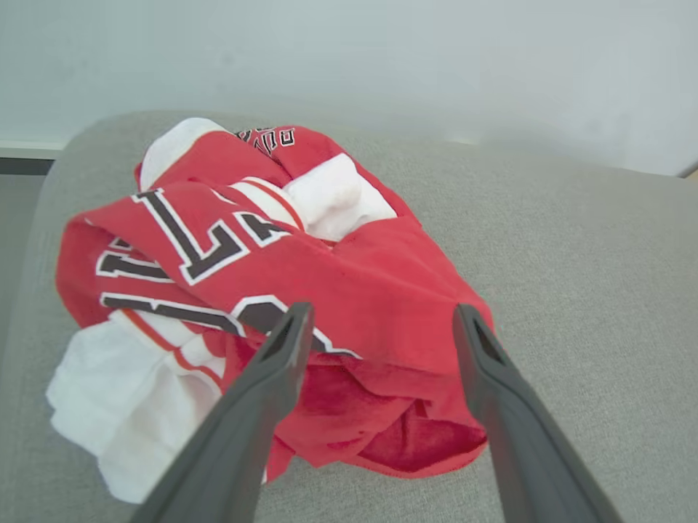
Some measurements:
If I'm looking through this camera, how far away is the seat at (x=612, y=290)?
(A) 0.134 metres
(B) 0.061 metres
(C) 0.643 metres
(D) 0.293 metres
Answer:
D
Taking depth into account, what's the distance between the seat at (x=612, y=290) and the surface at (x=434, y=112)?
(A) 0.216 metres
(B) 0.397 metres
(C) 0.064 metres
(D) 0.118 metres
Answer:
B
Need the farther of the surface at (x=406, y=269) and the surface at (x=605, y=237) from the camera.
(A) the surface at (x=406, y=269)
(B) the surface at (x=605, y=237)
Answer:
B
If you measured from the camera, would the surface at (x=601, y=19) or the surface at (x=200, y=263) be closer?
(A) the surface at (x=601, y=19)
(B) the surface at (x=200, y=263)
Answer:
B
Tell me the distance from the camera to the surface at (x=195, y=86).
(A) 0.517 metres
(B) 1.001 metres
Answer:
A
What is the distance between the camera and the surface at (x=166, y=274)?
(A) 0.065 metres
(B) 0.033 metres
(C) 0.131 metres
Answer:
C
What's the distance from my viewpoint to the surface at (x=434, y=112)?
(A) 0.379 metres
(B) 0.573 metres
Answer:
B
